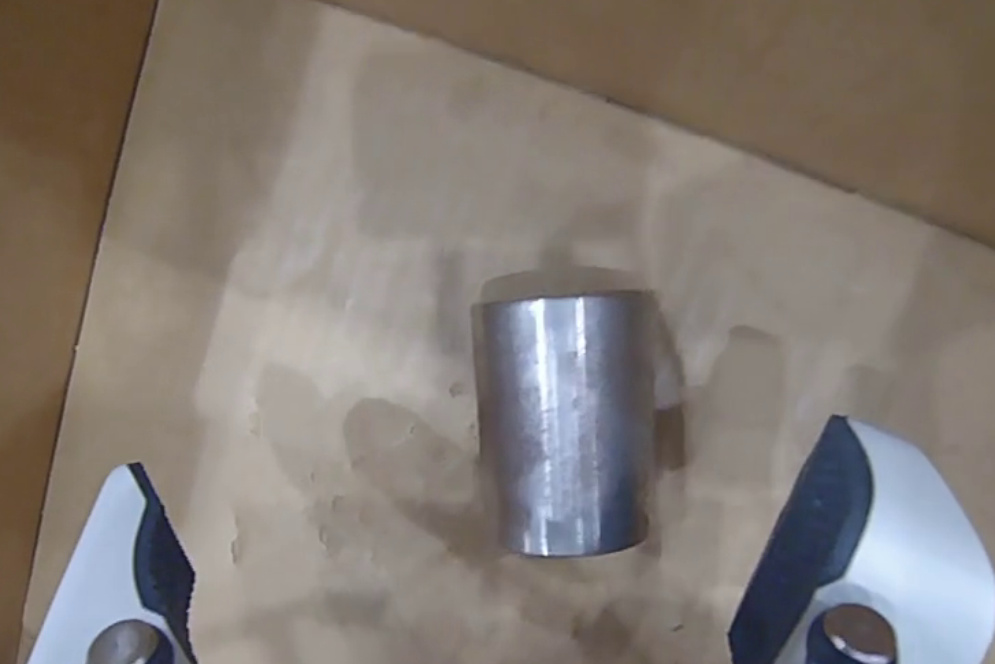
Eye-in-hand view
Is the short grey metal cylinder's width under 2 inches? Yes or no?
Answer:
yes
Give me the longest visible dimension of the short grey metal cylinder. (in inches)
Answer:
It's 2.1 inches long.
